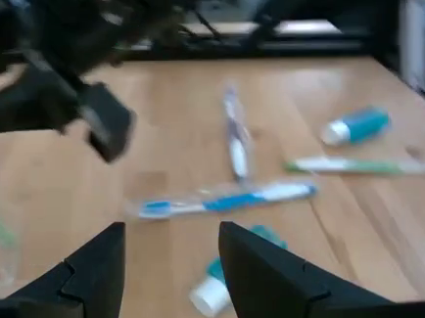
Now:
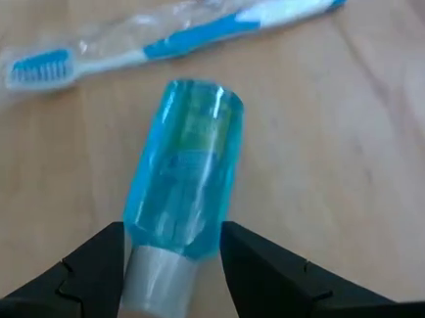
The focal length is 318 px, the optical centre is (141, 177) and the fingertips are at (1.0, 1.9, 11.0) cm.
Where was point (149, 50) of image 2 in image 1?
[206, 205]
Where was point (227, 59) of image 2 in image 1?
[250, 214]
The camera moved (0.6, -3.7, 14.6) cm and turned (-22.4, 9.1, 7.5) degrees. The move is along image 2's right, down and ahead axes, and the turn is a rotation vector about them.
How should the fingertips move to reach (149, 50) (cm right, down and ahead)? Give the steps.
Match in image 1: (206, 205)
Lens distortion: small
With the camera's turn undone = (206, 205) rotated by (22.4, -9.1, -7.5) degrees = (151, 73)
Shift in y = 73 - 50 = 23 px
Pixels from centre = 73 - 177 = -104 px
Depth = (focal length * move down - pixels from centre * move ahead) / shift = (318 * (-3.7) - (-104) * 14.6) / 23 = (-1176.6 - (-1518.4)) / 23 = 341.8 / 23 = 14.9 cm
Right of the camera = (x - centre x) * depth / focal length = (149 - 141) * 14.9 / 318 = 0.4 cm
Down from the camera = (y - centre y) * depth / focal length = (50 - 177) * 14.9 / 318 = -6.0 cm
From the fingertips = (right, down, depth) - fingertips = (0.4, -6.0, 14.9) - (1.0, 1.9, 11.0) = (-0.6, -7.9, 3.9) cm
If I closed now, would that point be between the fingertips? no
